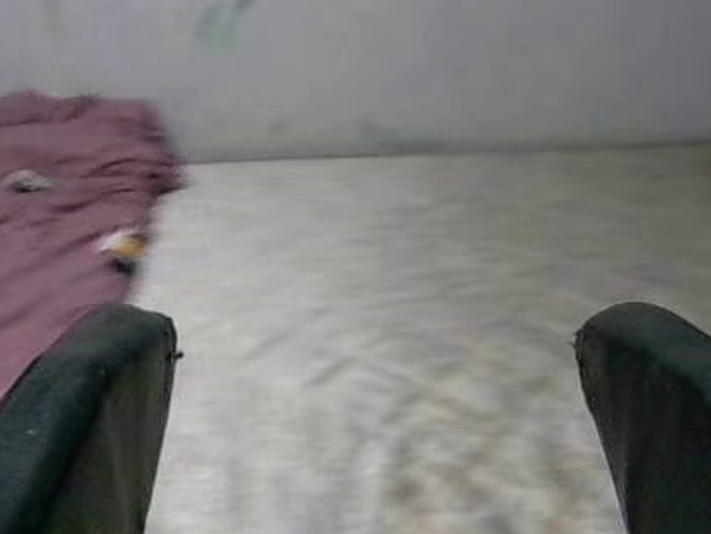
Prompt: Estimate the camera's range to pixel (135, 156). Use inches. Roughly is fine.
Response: 46 in.

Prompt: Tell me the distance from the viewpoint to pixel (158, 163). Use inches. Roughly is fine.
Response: 46 in.

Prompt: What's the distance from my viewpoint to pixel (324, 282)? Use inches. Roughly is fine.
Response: 36 in.

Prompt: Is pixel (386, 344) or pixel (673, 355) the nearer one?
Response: Pixel (673, 355).

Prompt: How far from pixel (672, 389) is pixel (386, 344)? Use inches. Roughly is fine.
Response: 28 in.

